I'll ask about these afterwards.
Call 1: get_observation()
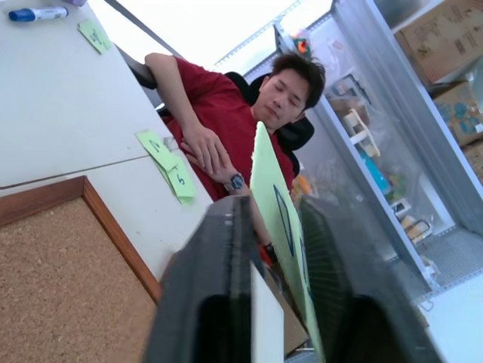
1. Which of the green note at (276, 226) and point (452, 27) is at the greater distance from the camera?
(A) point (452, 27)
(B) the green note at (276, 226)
A
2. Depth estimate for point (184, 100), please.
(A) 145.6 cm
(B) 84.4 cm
B
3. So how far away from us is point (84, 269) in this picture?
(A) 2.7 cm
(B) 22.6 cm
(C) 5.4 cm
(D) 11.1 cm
B
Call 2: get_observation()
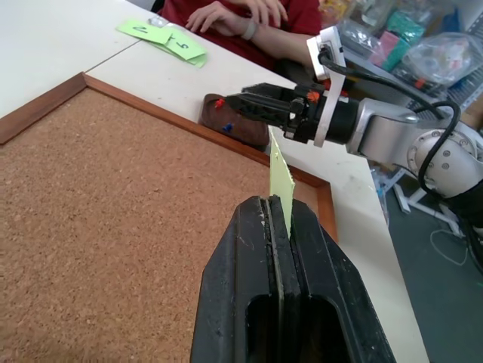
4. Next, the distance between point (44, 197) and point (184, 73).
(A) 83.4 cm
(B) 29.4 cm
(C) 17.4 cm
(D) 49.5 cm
B
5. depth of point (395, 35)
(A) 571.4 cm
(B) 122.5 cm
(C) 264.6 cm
B
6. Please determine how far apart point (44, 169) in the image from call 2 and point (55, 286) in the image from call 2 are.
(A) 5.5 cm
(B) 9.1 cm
B
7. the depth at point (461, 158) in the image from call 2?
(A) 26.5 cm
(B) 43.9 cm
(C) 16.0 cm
A
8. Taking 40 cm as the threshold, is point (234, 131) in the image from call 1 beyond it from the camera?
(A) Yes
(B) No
A
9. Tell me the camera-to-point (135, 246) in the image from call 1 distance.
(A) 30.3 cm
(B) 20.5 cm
A
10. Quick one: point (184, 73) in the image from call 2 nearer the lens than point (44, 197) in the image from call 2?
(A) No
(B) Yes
A
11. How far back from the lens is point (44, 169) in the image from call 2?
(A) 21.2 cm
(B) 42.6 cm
A
